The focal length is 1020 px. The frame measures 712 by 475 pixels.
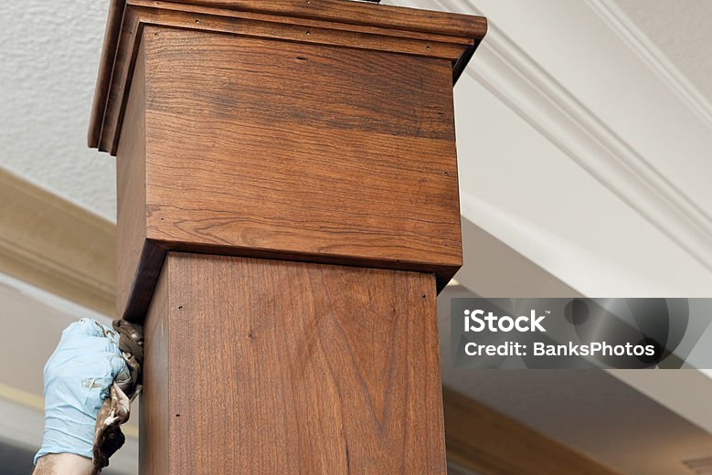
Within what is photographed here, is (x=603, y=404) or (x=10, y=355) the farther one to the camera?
(x=603, y=404)

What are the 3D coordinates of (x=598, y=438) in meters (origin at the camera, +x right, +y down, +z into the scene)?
(0.83, 0.69, 3.52)

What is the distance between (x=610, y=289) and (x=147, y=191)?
1234 mm

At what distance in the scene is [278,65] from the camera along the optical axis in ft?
3.04

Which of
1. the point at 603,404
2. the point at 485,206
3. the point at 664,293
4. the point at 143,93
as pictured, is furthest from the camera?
the point at 603,404

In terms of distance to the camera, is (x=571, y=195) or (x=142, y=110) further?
(x=571, y=195)

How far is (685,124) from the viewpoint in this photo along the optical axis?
199 cm

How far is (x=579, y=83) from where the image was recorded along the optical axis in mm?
1777

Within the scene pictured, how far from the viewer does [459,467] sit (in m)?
3.31

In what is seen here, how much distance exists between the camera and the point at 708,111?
6.52ft

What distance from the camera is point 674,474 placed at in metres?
3.78

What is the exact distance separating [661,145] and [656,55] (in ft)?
0.68

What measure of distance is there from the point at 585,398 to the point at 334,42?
8.06 ft

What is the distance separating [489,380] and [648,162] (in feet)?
4.40

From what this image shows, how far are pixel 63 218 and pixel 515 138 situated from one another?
1037 millimetres

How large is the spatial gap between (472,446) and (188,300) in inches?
103

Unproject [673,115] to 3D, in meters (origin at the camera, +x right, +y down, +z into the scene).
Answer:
(0.61, -0.24, 1.97)

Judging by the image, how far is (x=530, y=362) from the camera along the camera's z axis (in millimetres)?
2689

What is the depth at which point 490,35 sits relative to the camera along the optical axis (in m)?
1.59

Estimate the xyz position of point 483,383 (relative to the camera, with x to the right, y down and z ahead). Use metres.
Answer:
(0.39, 0.45, 3.15)

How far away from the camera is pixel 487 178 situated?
62.4 inches

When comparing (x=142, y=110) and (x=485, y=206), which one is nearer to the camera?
(x=142, y=110)

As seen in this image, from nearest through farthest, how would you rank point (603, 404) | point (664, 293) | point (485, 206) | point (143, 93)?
point (143, 93) < point (485, 206) < point (664, 293) < point (603, 404)
